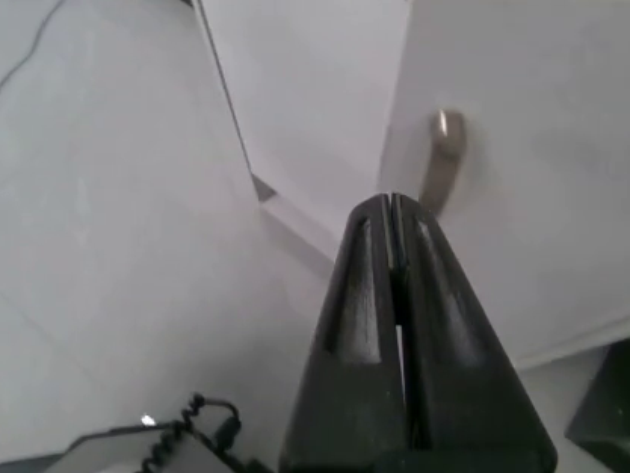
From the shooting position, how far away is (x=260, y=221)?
844mm

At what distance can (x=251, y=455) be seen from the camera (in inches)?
29.51

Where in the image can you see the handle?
(444,147)

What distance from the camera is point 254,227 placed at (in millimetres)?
842

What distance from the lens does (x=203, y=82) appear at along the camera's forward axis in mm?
949

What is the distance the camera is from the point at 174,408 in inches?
30.98

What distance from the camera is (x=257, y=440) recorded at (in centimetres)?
76.1

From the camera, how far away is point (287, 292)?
31.78 inches
